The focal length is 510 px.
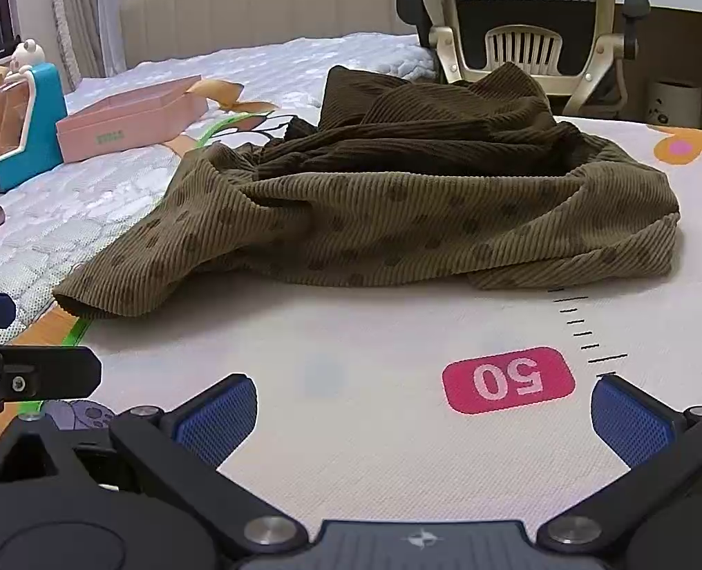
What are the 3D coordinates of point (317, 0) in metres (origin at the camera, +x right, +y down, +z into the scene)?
(-0.141, -0.959, 1.566)

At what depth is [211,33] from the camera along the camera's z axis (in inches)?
70.86

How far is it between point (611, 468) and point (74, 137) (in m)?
0.794

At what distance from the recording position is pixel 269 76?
1034 mm

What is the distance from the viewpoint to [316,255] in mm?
292

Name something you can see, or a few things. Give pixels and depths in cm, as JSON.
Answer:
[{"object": "crumpled brown garment", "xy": [400, 198], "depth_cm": 26.3}]

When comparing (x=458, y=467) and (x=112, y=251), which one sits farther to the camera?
(x=112, y=251)

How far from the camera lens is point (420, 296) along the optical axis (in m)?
0.285

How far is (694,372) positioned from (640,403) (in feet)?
0.456

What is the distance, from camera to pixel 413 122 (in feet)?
1.027

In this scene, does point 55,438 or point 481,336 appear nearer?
point 55,438

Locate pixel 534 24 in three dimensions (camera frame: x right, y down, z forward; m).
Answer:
(0.432, -0.637, 1.085)

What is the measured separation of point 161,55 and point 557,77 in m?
1.652

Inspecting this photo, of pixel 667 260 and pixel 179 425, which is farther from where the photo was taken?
pixel 667 260

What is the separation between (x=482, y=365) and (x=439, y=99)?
0.207 meters

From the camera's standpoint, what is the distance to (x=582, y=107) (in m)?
1.069

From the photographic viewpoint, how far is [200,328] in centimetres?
28.2

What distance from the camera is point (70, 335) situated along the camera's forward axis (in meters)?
0.287
